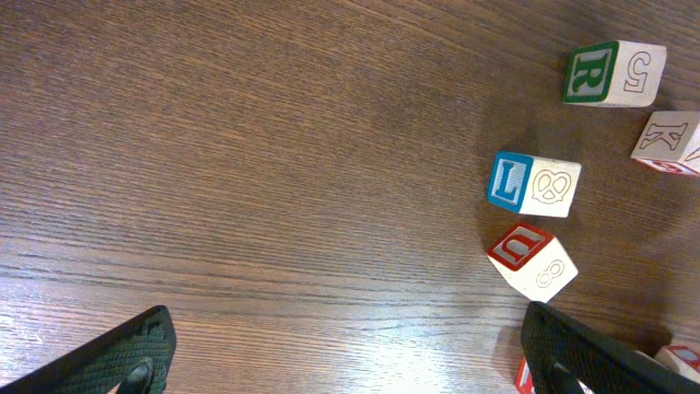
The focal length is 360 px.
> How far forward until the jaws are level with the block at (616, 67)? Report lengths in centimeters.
around 11.5 cm
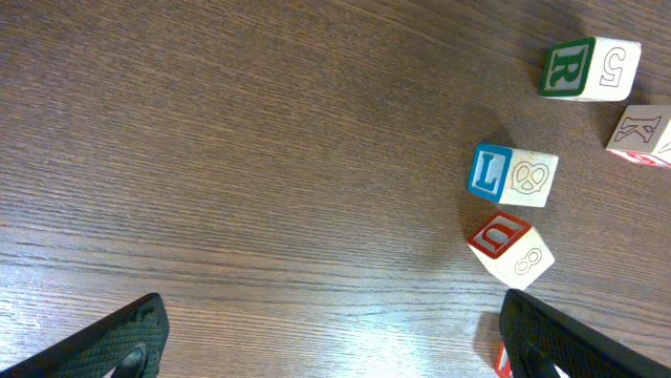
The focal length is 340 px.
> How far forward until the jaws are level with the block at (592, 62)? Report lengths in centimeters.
around 11.5 cm
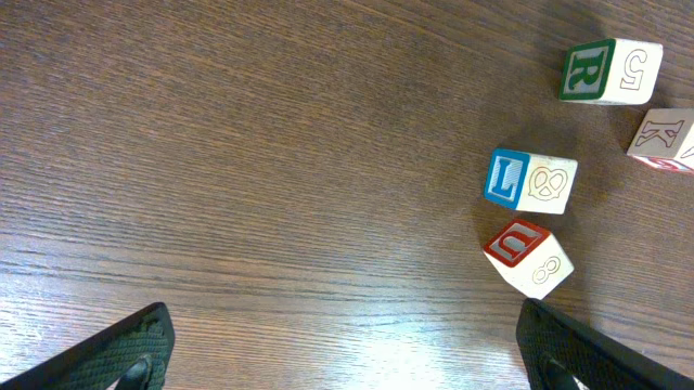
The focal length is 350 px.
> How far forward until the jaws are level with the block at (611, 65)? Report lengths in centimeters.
around 11.5 cm
